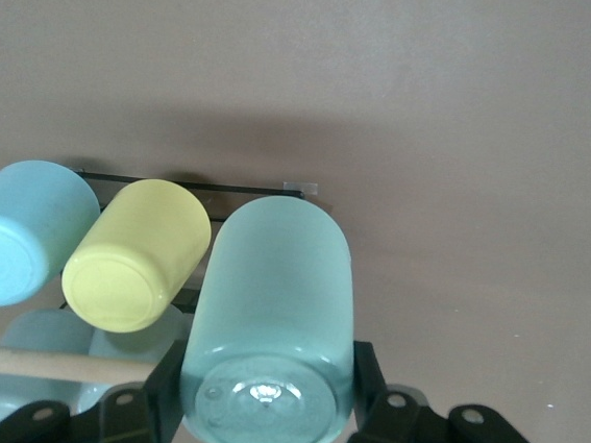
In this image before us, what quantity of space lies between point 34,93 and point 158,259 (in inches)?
9.06

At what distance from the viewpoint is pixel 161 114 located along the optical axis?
346 mm

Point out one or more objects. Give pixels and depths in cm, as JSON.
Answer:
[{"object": "mint green tumbler", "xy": [269, 327], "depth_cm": 12.8}]

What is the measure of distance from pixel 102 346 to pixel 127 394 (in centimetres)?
18.2

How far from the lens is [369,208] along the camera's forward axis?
366 millimetres

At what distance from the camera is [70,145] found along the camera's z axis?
360 millimetres

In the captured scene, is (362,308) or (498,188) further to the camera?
(362,308)

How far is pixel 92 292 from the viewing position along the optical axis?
22.4 centimetres

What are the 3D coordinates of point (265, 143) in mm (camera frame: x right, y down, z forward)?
(-26, -68, 350)

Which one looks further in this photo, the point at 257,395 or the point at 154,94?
the point at 154,94

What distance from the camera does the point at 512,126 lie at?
1.097 ft

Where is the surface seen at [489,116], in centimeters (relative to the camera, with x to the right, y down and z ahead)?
(16.3, -8.8, 33.2)

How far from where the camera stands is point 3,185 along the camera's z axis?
25.1 centimetres

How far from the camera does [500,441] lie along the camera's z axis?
9.6 centimetres

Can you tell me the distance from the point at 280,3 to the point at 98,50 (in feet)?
0.510

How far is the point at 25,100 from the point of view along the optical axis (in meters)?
0.348

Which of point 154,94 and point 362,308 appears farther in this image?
point 362,308

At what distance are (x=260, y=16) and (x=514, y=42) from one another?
7.99 inches
